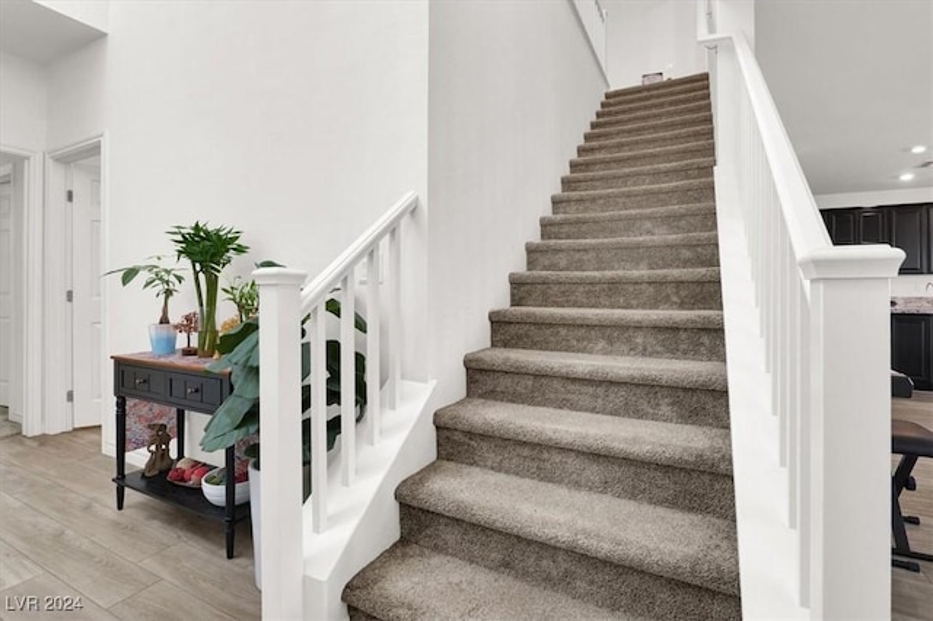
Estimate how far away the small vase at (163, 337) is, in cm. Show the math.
Endpoints: (163, 323), (163, 356)
Actual size: about 16.6 cm
Apparent size = 356 - 323 = 33 px
Focal length: about 500 px
Distance = focal length * actual size / apparent size = 500 * 16.6 / 33 = 251.5 cm
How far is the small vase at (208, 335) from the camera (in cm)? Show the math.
Endpoints: (208, 308), (207, 357)
Actual size: about 23.7 cm
Apparent size = sqrt((208 - 207)^2 + (357 - 308)^2) = 49 px
Distance = focal length * actual size / apparent size = 500 * 23.7 / 49 = 241.8 cm
